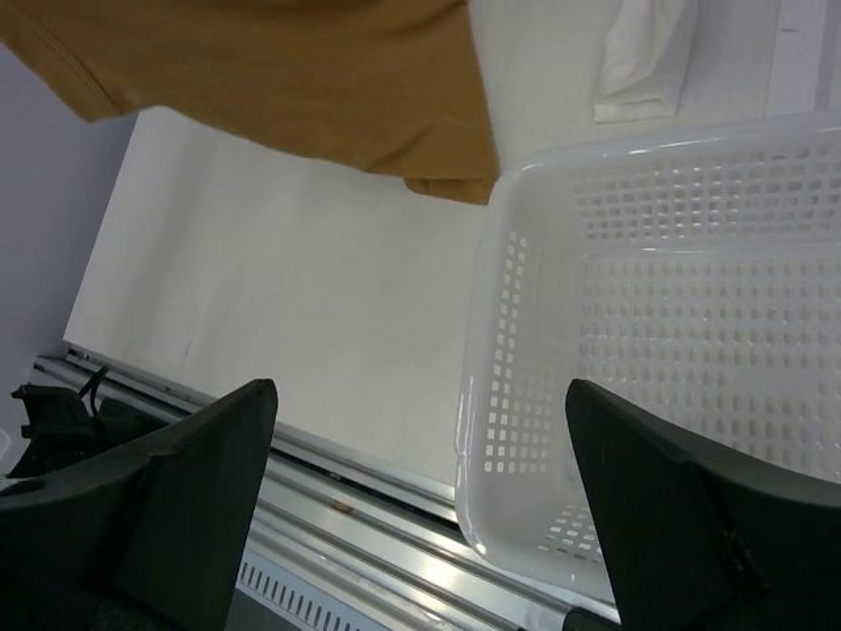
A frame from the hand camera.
Along the direction of approach, how far does the brown cloth near [363, 112] lie ahead of the tips? Use m.
Answer: 0.367 m
Determine whether the basket near [664, 268] is within 0.7 m of the end-effector fingertips. (yes/no)
Answer: yes
To get my fingers lined up with the brown cloth near [363, 112], which way and how far do I move sideways? Use m.
Answer: left by 0.054 m
